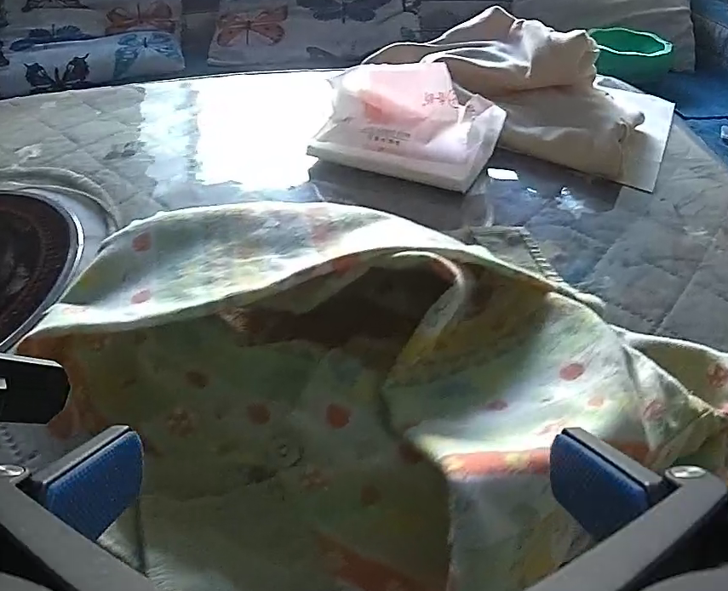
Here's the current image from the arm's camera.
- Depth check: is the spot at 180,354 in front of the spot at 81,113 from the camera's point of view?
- yep
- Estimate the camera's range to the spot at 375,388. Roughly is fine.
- ~24 centimeters
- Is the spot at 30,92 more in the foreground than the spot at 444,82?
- nope
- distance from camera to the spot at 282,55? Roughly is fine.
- ~172 centimeters
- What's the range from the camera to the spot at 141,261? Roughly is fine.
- ~27 centimeters
